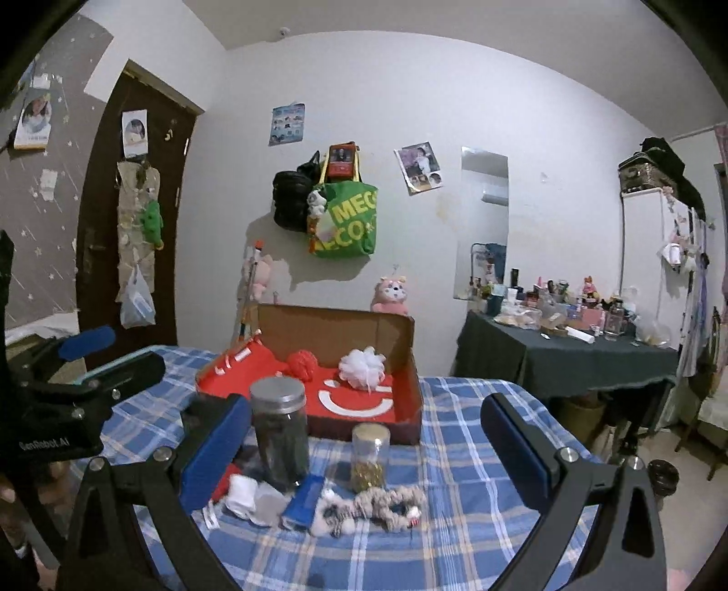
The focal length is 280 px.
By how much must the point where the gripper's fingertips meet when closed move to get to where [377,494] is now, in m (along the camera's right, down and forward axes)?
(0.012, 0.149, 0.118)

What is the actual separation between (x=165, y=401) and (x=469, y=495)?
49.8cm

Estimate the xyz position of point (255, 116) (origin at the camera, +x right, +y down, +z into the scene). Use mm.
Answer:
(-683, -1248, 1322)

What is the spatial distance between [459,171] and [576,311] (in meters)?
0.986

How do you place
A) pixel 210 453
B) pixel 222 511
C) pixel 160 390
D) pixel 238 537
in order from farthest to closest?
1. pixel 160 390
2. pixel 222 511
3. pixel 238 537
4. pixel 210 453

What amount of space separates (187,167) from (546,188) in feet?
7.589

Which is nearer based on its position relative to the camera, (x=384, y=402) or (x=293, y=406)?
(x=293, y=406)

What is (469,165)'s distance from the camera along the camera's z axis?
1.328 m

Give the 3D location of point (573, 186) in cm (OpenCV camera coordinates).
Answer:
(135.4, -84.1, 128.8)

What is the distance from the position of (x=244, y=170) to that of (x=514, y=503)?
182.7cm

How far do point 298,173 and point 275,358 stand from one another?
38.37 inches

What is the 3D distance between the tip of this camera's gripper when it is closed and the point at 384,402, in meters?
0.389

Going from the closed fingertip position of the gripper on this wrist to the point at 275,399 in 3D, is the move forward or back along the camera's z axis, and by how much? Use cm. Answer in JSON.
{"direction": "forward", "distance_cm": 11.0}

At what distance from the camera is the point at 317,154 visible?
1.349 metres

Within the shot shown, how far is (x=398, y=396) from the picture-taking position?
0.508m

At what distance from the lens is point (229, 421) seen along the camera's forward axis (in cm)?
8.7

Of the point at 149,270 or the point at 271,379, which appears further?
the point at 149,270

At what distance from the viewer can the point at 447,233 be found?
1411mm

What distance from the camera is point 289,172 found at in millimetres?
1172

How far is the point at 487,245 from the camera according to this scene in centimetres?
140.8

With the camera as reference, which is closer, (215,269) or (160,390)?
(160,390)

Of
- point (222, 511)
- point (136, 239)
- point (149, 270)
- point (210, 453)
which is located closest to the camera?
point (210, 453)

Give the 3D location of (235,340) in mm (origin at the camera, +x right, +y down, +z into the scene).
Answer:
(-802, 153, 1596)

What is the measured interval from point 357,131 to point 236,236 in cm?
92.5

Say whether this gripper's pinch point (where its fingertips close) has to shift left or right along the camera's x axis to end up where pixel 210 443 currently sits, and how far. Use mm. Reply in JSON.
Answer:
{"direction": "left", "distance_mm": 50}

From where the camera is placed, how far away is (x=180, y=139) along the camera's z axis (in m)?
1.258

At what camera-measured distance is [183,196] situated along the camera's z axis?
1.438 metres
